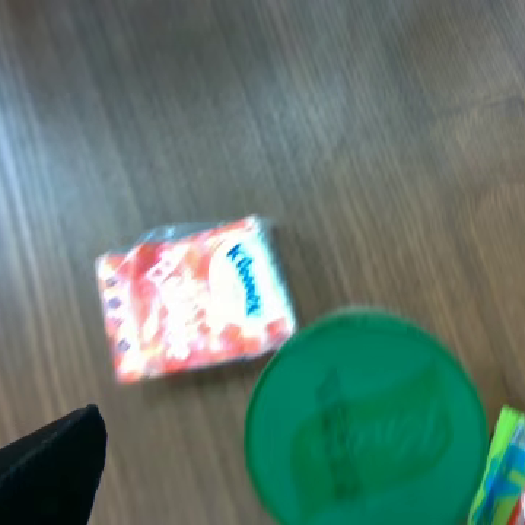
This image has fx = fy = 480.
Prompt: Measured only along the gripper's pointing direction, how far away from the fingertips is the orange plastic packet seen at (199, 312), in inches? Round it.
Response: About 4 inches.

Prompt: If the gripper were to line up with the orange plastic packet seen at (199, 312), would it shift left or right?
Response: Going by the photo, left.

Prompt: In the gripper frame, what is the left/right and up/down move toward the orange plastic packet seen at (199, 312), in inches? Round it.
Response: Move 2 inches to the left and 1 inch down.

